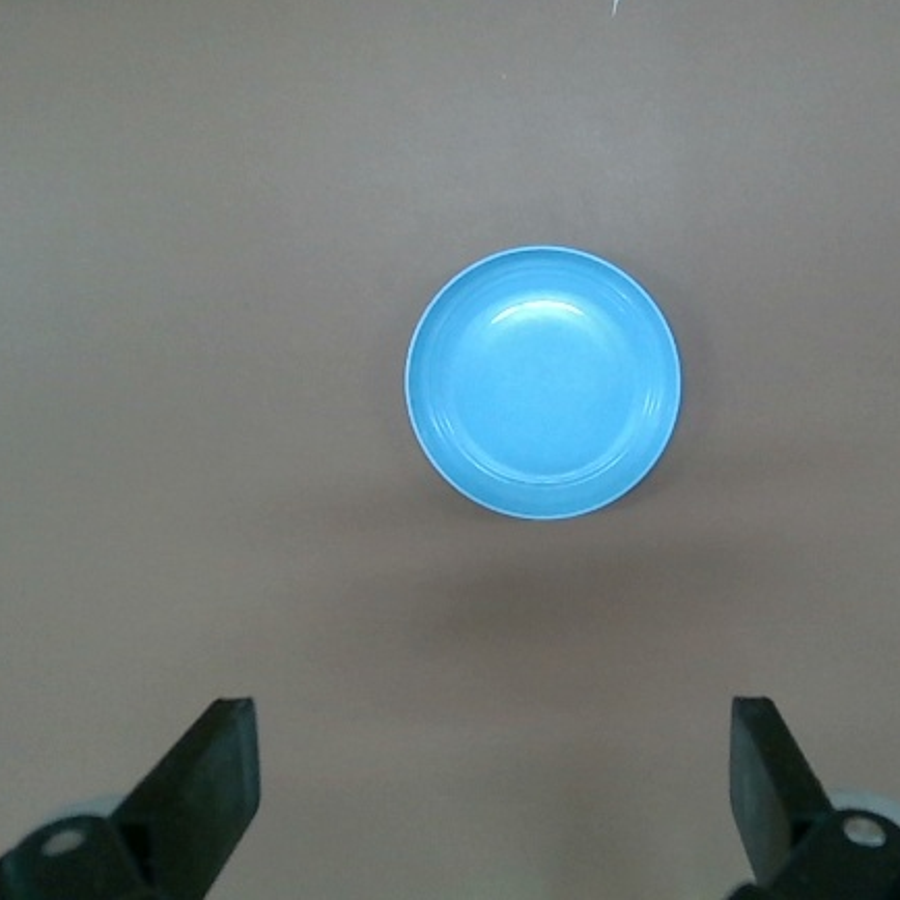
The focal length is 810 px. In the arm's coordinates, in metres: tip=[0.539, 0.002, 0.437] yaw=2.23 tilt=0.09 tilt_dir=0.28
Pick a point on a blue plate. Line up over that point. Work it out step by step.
Blue plate: at (544, 361)
Where the gripper would land: (554, 392)
Offset right in the image: about -0.007 m
Offset up in the image: about 0.022 m
Image right, in the arm's axes = (cos(yaw), sin(yaw)) = (cos(2.23), sin(2.23)) = (-0.612, 0.790)
Image up, in the arm's axes = (-sin(yaw), cos(yaw)) = (-0.790, -0.612)
Move = offset right * image right + offset up * image up = -0.007 * (-0.612, 0.790) + 0.022 * (-0.790, -0.612) = (-0.013, -0.019) m
Goal = tip + move = (0.539, 0.002) + (-0.013, -0.019) = (0.526, -0.017) m
Length of the move = sqrt((-0.013)^2 + (-0.019)^2) = 0.023 m
Lined up before moving (within 0.02 m)? 0.023 >= 0.02, so no
